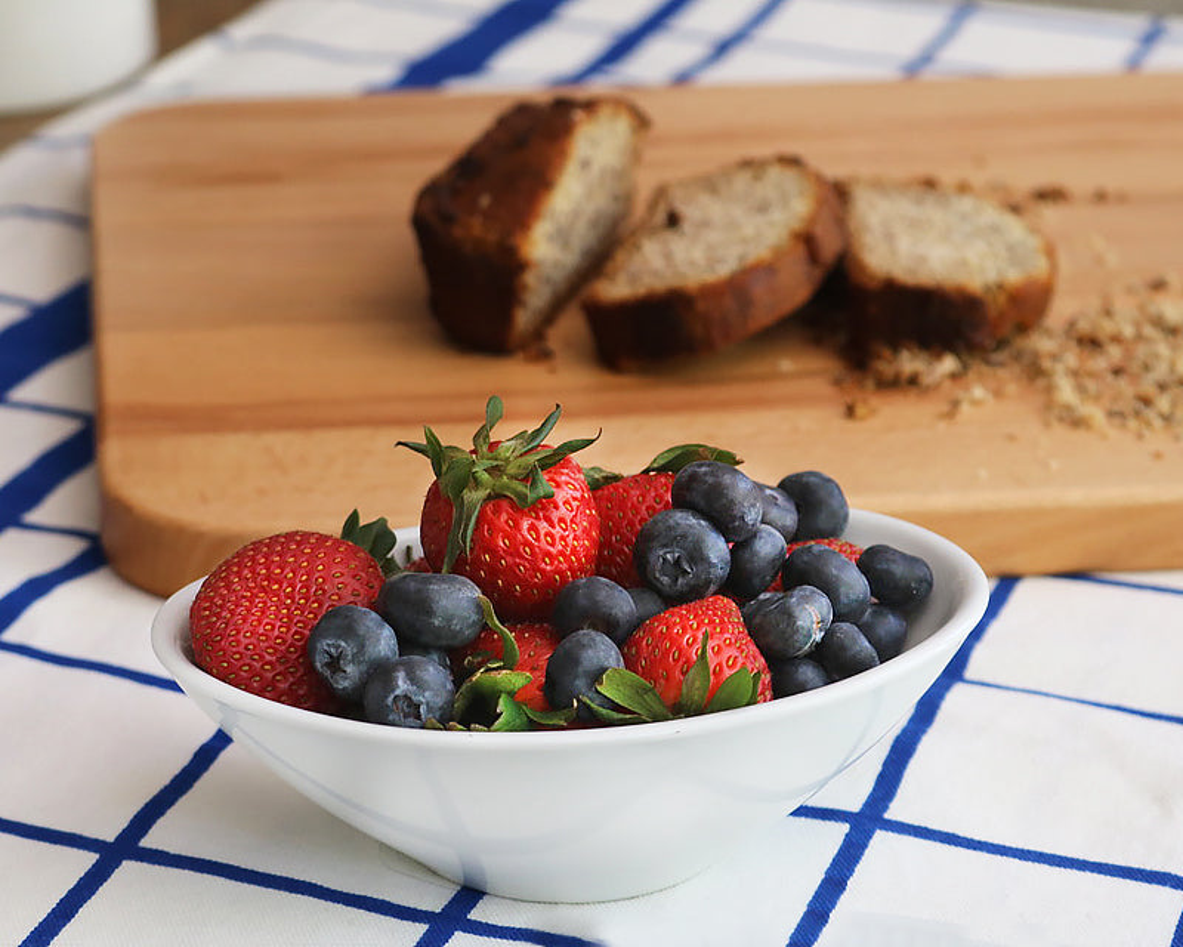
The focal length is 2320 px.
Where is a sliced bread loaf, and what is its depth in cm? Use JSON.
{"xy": [527, 218], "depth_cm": 60.3}
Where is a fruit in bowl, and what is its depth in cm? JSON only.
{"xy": [573, 660], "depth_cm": 37.4}
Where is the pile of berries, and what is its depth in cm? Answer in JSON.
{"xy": [562, 592], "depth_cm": 38.9}
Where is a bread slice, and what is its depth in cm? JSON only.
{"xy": [716, 262], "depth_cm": 60.3}
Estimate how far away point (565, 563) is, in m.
0.395
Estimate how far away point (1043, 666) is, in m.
0.471
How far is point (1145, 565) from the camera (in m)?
0.508
